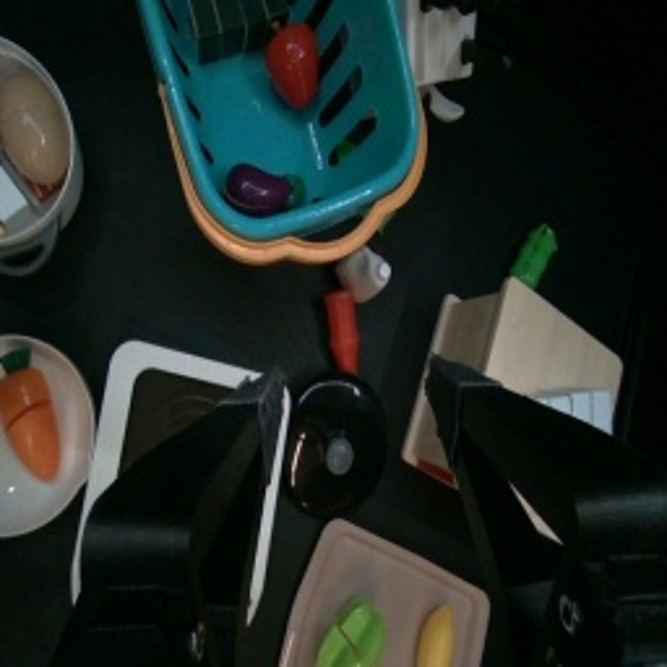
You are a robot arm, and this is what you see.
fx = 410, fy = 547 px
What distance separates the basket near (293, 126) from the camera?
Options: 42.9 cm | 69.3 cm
42.9 cm

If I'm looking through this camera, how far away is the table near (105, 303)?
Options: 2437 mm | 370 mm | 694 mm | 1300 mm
370 mm

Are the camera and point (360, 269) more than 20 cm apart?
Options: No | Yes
Yes

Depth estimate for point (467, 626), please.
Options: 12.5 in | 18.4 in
18.4 in

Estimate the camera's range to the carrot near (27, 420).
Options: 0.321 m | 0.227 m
0.321 m

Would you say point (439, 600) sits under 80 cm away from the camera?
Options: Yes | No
Yes

